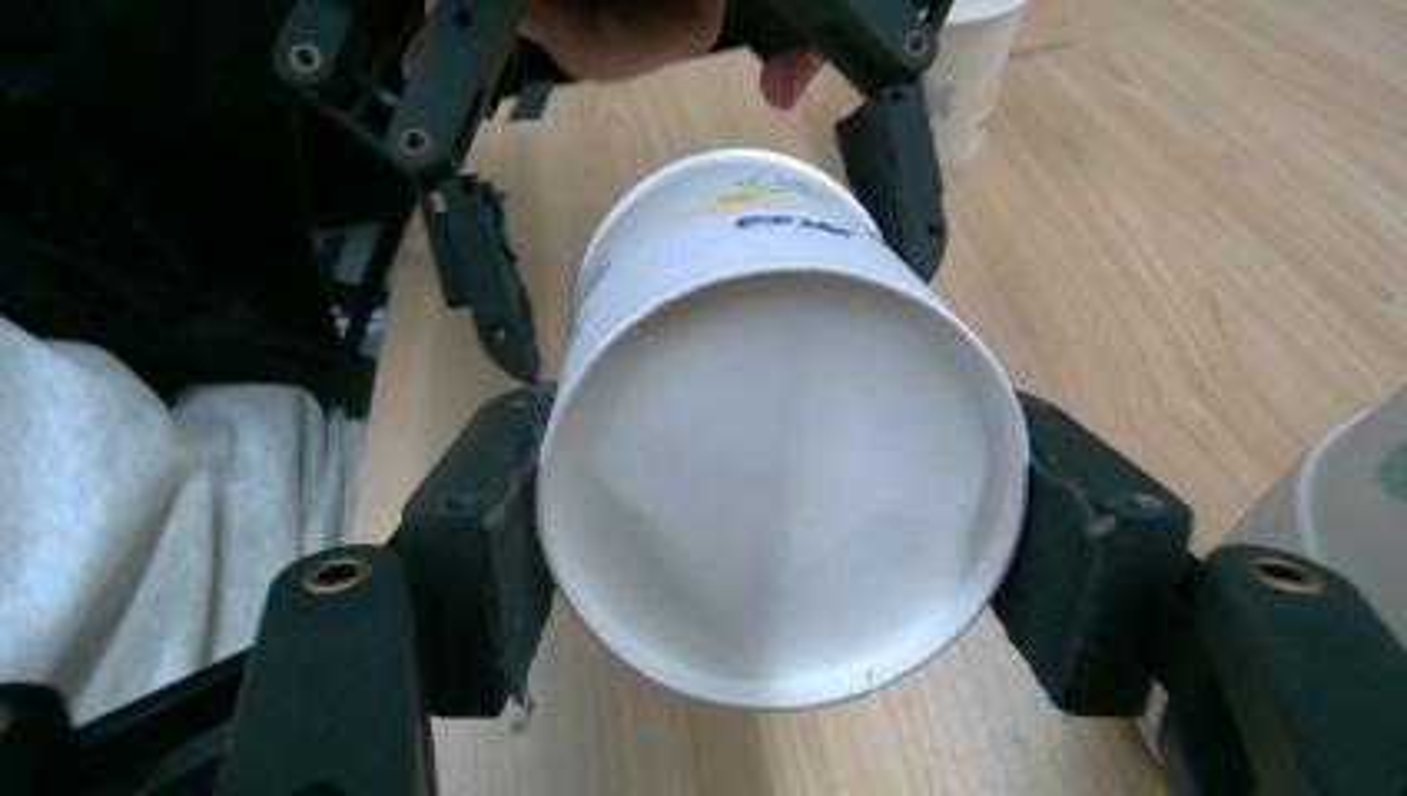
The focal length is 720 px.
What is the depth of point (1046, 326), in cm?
29.0
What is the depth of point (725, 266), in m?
0.069
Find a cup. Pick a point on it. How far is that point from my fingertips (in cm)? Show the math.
Where the fingertips would meet: pixel (758, 439), depth: about 11.2 cm
Cup: pixel (784, 456), depth: about 7.5 cm
Forward = object depth - fingertip depth = 7.5 - 11.2 = -3.7 cm
Right of the fingertips: about 0.0 cm
Down from the fingertips: about 0.0 cm
Distance = sqrt(forward^2 + right^2 + down^2) = sqrt((-3.7)^2 + 0.0^2 + 0.0^2) = 3.7 cm
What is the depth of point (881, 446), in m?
0.075
